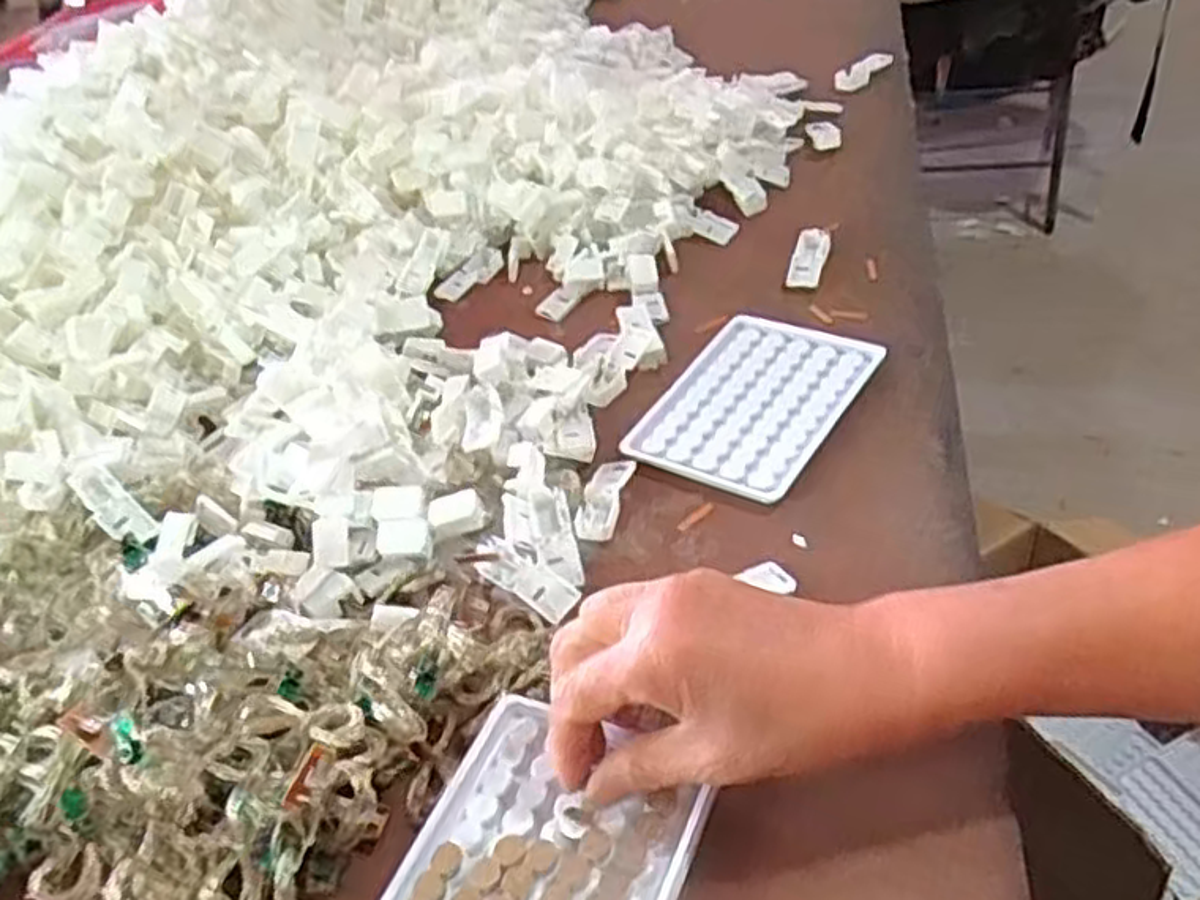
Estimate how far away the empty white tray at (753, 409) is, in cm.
53.8
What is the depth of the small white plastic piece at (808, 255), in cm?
63.6
